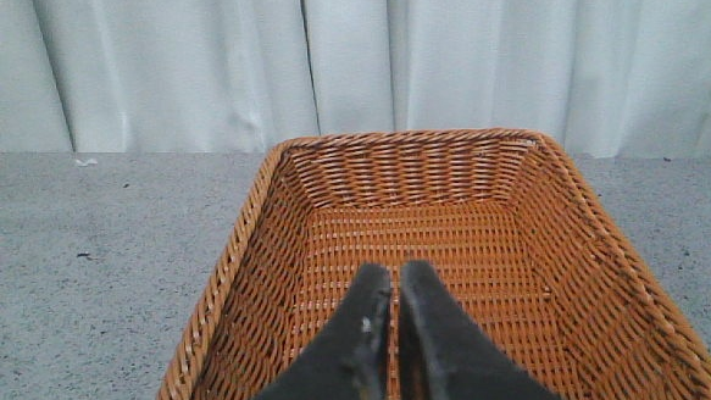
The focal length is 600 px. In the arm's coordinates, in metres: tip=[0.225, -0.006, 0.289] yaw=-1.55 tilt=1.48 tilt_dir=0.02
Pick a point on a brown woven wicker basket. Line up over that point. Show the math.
Brown woven wicker basket: pixel (611, 298)
Spot straight below the gripper: below the image
Offset right in the image ≈ 0.130 m
Offset up in the image ≈ 0.180 m
Image right, in the arm's axes = (cos(yaw), sin(yaw)) = (cos(-1.55), sin(-1.55)) = (0.021, -1.000)
Image up, in the arm's axes = (-sin(yaw), cos(yaw)) = (1.000, 0.021)
Move = offset right * image right + offset up * image up = 0.130 * (0.021, -1.000) + 0.180 * (1.000, 0.021) = (0.183, -0.126) m
New position = tip + move = (0.225, -0.006) + (0.183, -0.126) = (0.408, -0.132) m
Distance to move = sqrt(0.183^2 + (-0.126)^2) = 0.222 m
Lined up already (within 0.02 m)? 0.222 >= 0.02, so no
